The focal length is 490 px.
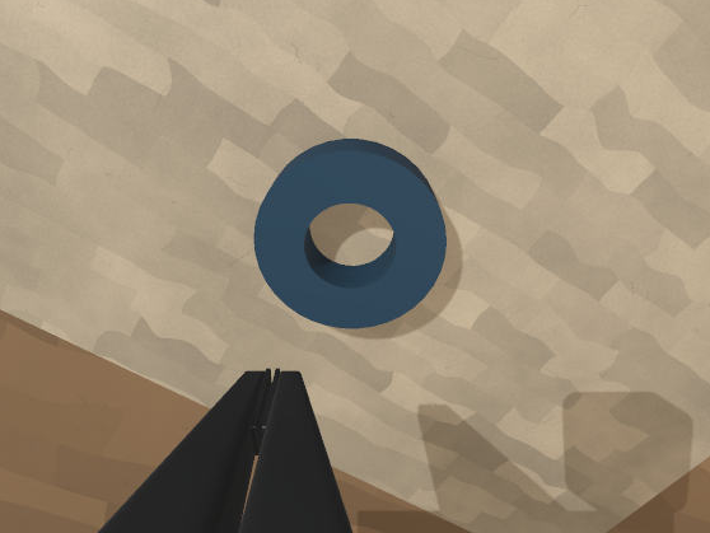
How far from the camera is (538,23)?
0.157 m

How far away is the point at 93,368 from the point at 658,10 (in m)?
0.254

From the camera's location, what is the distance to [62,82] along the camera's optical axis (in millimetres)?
169

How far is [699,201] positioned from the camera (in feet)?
0.591

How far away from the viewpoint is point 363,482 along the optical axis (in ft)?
0.814

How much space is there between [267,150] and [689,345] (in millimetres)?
192

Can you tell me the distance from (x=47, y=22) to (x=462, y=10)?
13.1 cm

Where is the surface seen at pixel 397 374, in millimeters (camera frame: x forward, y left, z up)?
(218, -19, -48)

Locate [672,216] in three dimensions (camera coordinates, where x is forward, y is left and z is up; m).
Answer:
(0.183, -0.119, 0.018)

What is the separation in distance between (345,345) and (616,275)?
0.373ft

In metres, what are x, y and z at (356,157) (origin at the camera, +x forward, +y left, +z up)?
(0.157, -0.001, 0.035)

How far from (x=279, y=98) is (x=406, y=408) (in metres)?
0.144

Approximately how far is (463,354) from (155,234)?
0.135 meters

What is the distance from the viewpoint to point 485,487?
0.811 ft

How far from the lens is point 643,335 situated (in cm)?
20.6

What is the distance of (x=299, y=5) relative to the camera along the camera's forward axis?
15.7 centimetres

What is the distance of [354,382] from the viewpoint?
22.0 cm

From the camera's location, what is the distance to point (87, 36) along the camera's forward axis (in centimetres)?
16.2
